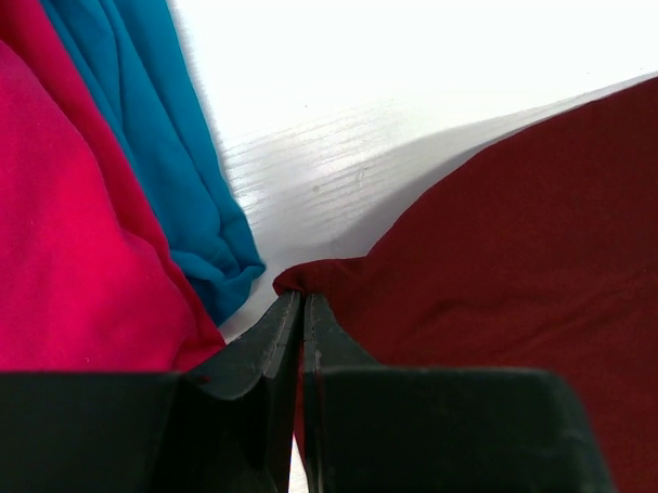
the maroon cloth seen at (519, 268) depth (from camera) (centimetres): 22.0
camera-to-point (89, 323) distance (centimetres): 13.2
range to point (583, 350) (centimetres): 22.8
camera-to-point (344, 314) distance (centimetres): 20.6
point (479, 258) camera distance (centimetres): 21.7
